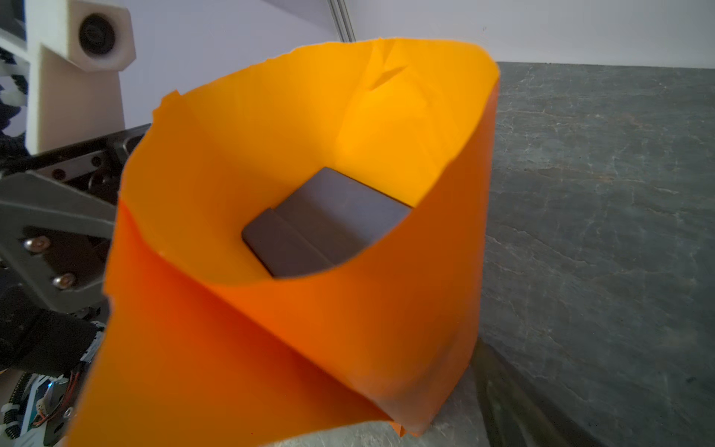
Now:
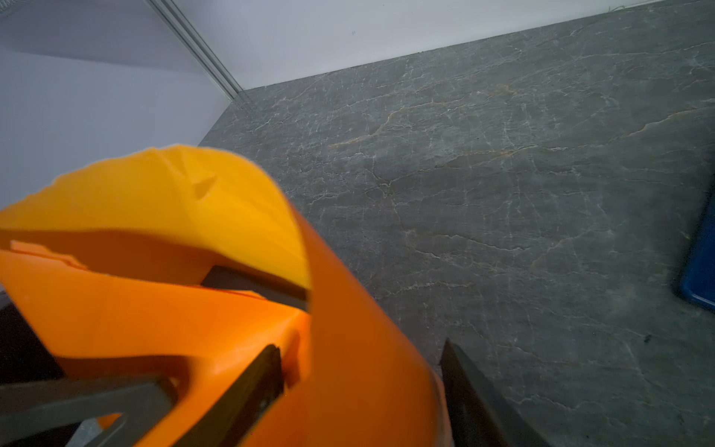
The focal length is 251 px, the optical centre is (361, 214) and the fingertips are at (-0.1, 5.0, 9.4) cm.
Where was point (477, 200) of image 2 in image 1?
[557, 210]
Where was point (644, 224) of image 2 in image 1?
out of view
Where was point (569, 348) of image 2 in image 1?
[602, 356]
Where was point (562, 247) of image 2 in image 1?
[631, 276]
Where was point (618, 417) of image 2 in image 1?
[628, 424]
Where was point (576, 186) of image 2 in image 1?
[673, 230]
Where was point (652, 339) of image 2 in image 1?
[695, 381]
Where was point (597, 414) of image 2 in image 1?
[607, 413]
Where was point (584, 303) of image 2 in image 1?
[634, 327]
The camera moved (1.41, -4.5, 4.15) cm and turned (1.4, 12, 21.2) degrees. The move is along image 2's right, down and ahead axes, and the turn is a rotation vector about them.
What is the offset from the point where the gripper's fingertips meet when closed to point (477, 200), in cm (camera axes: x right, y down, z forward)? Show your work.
Match in image 1: (557, 210)
Lens distortion: small
Without the rotation = (557, 210) rotated by (-1.4, -12, -21.2) degrees = (473, 163)
Shift in y = 163 − 200 = -37 px
Pixels from centre = 163 − 214 = -51 px
Depth = (focal length × move down − pixels from centre × move ahead) ÷ shift = (251 × (-4.5) − (-51) × 4.15) ÷ (-37) = (-1129.5 − (-211.65)) ÷ (-37) = -917.85 ÷ (-37) = 24.8 cm
Right of the camera = (x − centre x) × depth ÷ focal length = (477 − 361) × 24.8 ÷ 251 = 11.5 cm
Down from the camera = (y − centre y) × depth ÷ focal length = (200 − 214) × 24.8 ÷ 251 = -1.4 cm
From the fingertips = (right, down, depth) − fingertips = (11.5, -1.4, 24.8) − (-0.1, 5.0, 9.4) = (11.6, -6.4, 15.4) cm
Between the fingers? no
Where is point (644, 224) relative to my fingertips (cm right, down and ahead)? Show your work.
Match in image 1: out of view, so can't triangulate
Depth by eye ≈ 18.2 cm
Right of the camera = (x − centre x) × depth ÷ focal length = (644 − 361) × 18.2 ÷ 251 = 20.5 cm
Down from the camera = (y − centre y) × depth ÷ focal length = (224 − 214) × 18.2 ÷ 251 = 0.7 cm
From the fingertips = (right, down, depth) − fingertips = (20.5, 0.7, 18.2) − (-0.1, 5.0, 9.4) = (20.6, -4.3, 8.8) cm
Between the fingers? no
